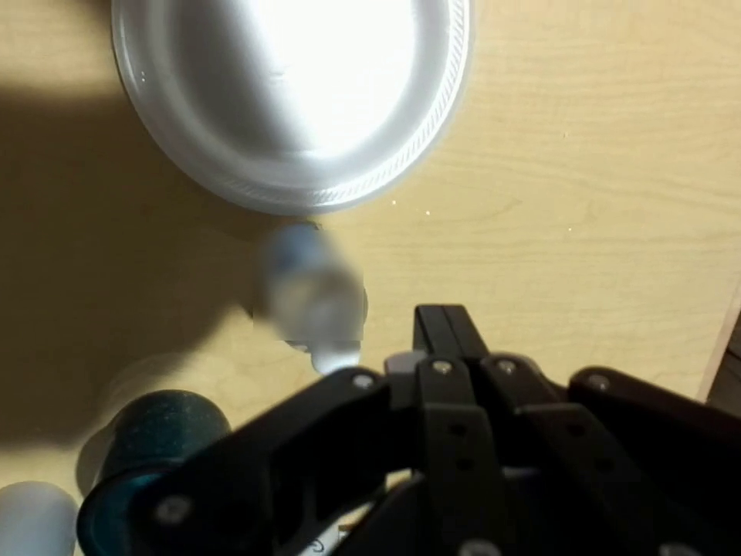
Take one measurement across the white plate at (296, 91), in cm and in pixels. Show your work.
True span ≈ 20.8 cm
Edges: (135, 107), (453, 107)
Apparent span = 453 - 135 = 318 px
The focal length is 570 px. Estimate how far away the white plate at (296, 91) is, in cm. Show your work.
Distance = focal length × true span / apparent span = 570 × 20.8 / 318 = 37.3 cm
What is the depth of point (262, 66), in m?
0.36
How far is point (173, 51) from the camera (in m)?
0.35
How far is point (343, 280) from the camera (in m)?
0.32
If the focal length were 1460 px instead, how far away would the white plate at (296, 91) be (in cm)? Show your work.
Distance = focal length × true span / apparent span = 1460 × 20.8 / 318 = 95.5 cm
